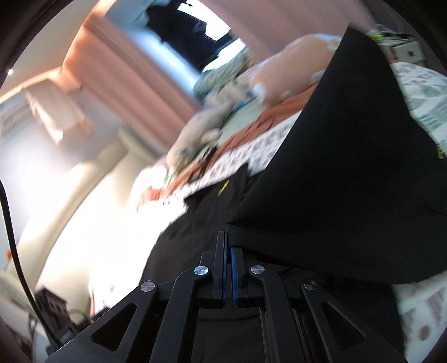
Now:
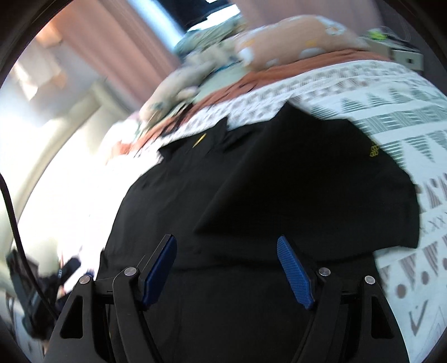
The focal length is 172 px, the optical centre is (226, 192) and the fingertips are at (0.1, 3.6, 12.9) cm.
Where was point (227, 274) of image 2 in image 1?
[246, 327]
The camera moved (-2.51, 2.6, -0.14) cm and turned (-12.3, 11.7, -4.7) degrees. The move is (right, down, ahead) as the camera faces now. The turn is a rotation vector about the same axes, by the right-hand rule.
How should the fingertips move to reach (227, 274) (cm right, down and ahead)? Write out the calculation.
Match in image 1: (246, 327)
Lens distortion: too large to triangulate
Estimated depth ~ 20.0 cm
Right of the camera ~ 0.2 cm
Down from the camera ~ 10.3 cm
Offset = (right, down, depth) - fingertips = (0.2, 10.3, 20.0) - (0.1, 3.6, 12.9) = (0.1, 6.7, 7.1) cm
Between the fingers? no
